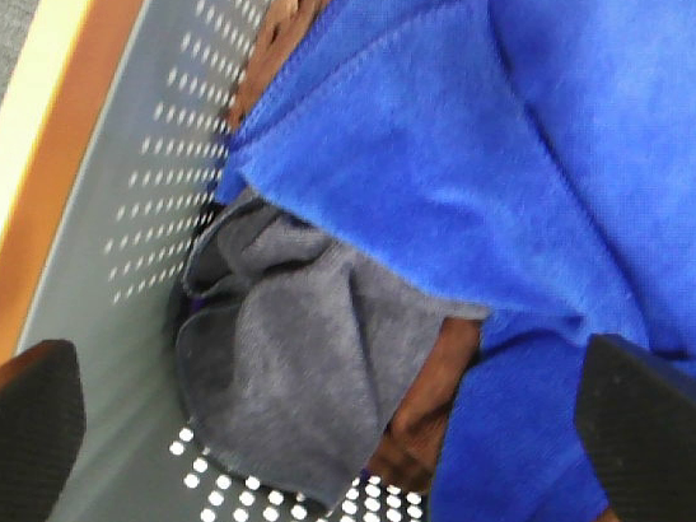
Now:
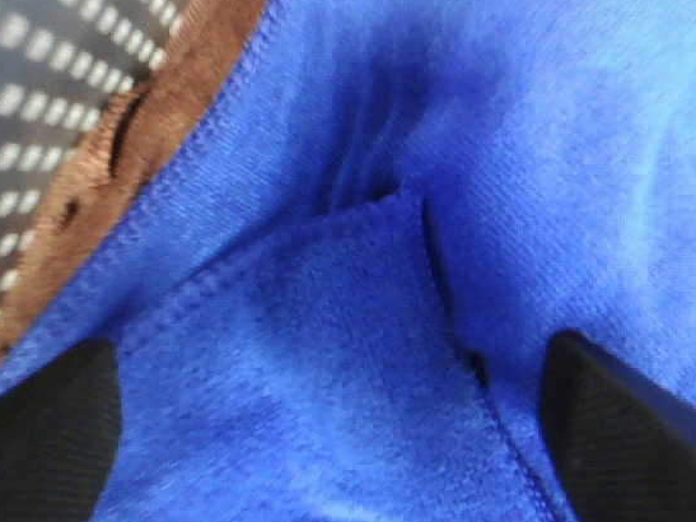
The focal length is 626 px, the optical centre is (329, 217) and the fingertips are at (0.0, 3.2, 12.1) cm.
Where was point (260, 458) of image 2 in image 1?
[393, 163]
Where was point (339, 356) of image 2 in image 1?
[439, 88]
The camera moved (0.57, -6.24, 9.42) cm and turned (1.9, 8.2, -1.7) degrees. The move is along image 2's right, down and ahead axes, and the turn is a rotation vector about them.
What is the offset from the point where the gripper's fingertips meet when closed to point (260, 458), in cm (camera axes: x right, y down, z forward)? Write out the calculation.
Match in image 1: (393, 163)
Lens distortion: small
Without the rotation = (393, 163) rotated by (-1.9, -8.2, 1.7) degrees = (304, 185)
Shift in y = 185 - 458 = -273 px
Pixels from centre = 185 - 217 = -32 px
Depth = (focal length * move down - pixels from centre * move ahead) / shift = (626 * (-6.24) - (-32) * 9.42) / (-273) = (-3906.24 - (-301.44)) / (-273) = -3604.8 / (-273) = 13.2 cm
Right of the camera = (x - centre x) * depth / focal length = (260 - 329) * 13.2 / 626 = -1.5 cm
Down from the camera = (y - centre y) * depth / focal length = (458 - 217) * 13.2 / 626 = 5.1 cm
From the fingertips = (right, down, depth) - fingertips = (-1.5, 5.1, 13.2) - (0.0, 3.2, 12.1) = (-1.5, 1.9, 1.1) cm
Between the fingers? no
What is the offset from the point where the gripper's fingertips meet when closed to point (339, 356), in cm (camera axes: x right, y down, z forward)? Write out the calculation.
Match in image 1: (439, 88)
Lens distortion: small
Without the rotation = (439, 88) rotated by (-1.9, -8.2, 1.7) degrees = (351, 113)
Shift in y = 113 - 356 = -243 px
Pixels from centre = 113 - 217 = -104 px
Depth = (focal length * move down - pixels from centre * move ahead) / shift = (626 * (-6.24) - (-104) * 9.42) / (-243) = (-3906.24 - (-979.68)) / (-243) = -2926.56 / (-243) = 12.0 cm
Right of the camera = (x - centre x) * depth / focal length = (339 - 329) * 12.0 / 626 = 0.2 cm
Down from the camera = (y - centre y) * depth / focal length = (356 - 217) * 12.0 / 626 = 2.7 cm
From the fingertips = (right, down, depth) - fingertips = (0.2, 2.7, 12.0) - (0.0, 3.2, 12.1) = (0.2, -0.5, -0.1) cm
Between the fingers? yes
